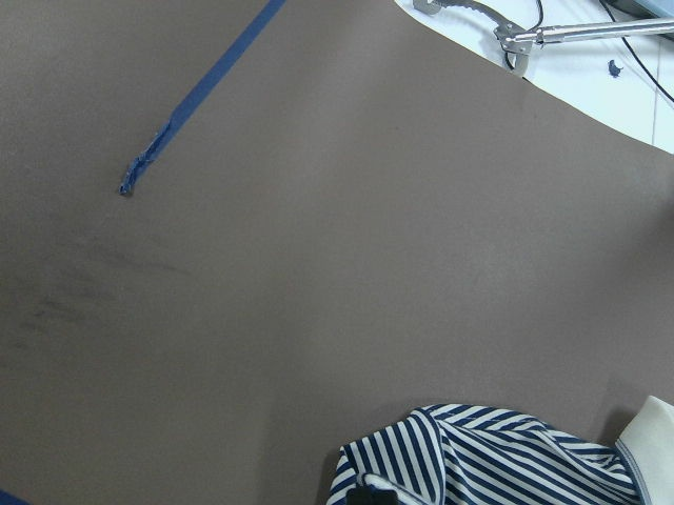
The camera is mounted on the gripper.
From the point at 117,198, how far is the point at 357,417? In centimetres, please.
17.2 centimeters
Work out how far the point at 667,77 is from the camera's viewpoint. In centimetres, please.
65.9 centimeters
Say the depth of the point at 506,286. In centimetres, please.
30.7 centimeters
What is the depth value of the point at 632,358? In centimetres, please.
30.9 centimeters
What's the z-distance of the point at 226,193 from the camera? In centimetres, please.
28.3 centimeters
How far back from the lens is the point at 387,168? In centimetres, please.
32.2 centimeters
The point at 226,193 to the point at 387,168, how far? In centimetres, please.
10.6 centimeters
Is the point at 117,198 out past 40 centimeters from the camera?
no
